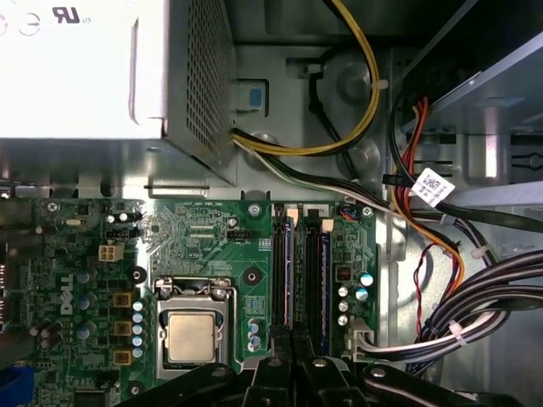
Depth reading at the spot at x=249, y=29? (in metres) 0.211 m.
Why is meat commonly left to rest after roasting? Resting allows the meat to retain more of its juices when it is carved.
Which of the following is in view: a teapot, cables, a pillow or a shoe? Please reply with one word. Cables
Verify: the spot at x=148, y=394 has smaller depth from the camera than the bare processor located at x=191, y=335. Yes.
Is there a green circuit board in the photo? Yes, there is.
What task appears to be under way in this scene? Computer assembly or disassembly
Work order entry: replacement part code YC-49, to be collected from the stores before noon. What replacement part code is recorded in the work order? YC-49
